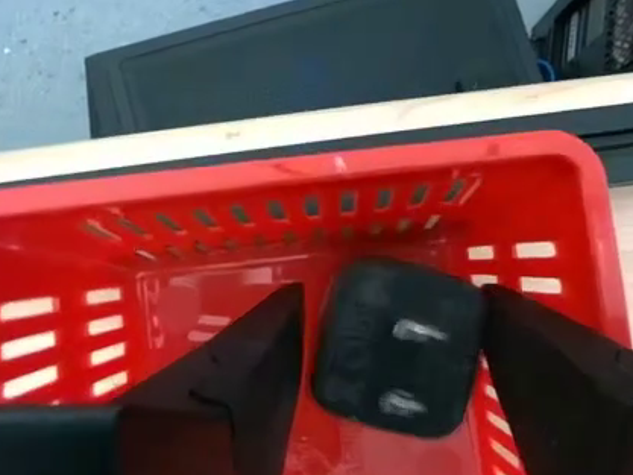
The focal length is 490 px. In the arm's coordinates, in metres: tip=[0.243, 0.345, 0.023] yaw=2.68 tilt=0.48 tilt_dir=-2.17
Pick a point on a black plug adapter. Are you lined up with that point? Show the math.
Black plug adapter: pixel (396, 345)
Spot straight below the gripper: (390, 301)
Gap right in the image ≈ -0.002 m
Gap up in the image ≈ -0.008 m
Image right, in the arm's axes = (cos(yaw), sin(yaw)) = (cos(2.68), sin(2.68)) = (-0.895, 0.445)
Image up, in the arm's axes = (-sin(yaw), cos(yaw)) = (-0.445, -0.895)
Move = gap right × image right + gap up × image up = -0.002 × (-0.895, 0.445) + (-0.008) × (-0.445, -0.895) = (0.005, 0.006) m
Target = tip + move = (0.243, 0.345) + (0.005, 0.006) = (0.248, 0.351) m
Length of the move = √(0.005² + 0.006²) = 0.008 m
Lined up (within 0.02 m)? 0.008 < 0.02, so yes
